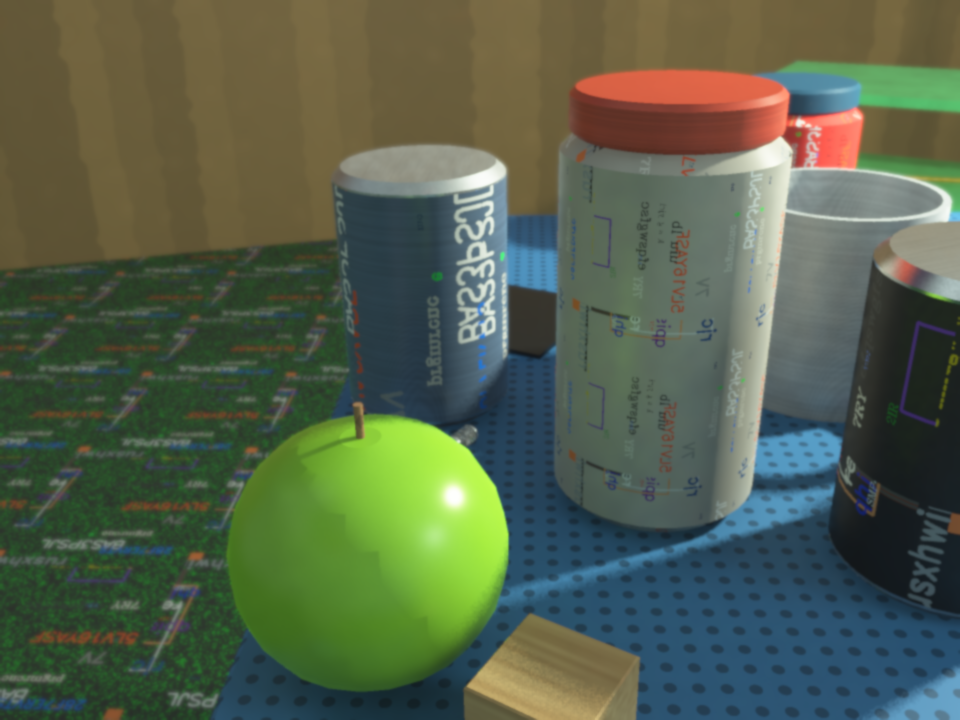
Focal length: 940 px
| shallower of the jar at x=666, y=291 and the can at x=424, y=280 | The jar. |
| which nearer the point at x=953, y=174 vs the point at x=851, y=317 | The point at x=851, y=317. |
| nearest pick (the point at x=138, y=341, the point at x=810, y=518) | The point at x=810, y=518. |
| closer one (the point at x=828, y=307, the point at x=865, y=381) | The point at x=865, y=381. |
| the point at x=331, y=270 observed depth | 3195 mm. |
